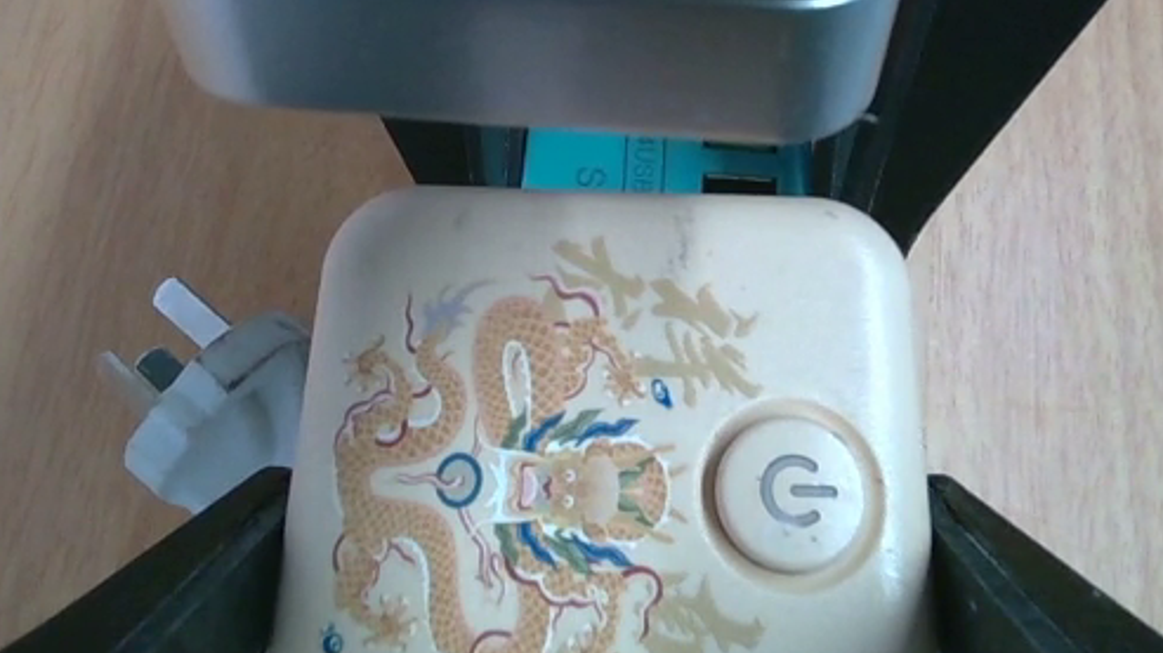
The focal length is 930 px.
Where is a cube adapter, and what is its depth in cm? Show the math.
Pixel: (607, 439)
Edges: (293, 477), (925, 477)
Size in the image = 925 − 293 = 632 px
Actual size ≈ 5.5 cm
Distance from the camera = focal length × actual size ÷ size in the image = 930 × 5.5 ÷ 632 = 8.1 cm
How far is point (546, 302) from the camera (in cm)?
8.4
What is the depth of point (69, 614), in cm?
6.6
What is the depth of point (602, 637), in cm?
7.4
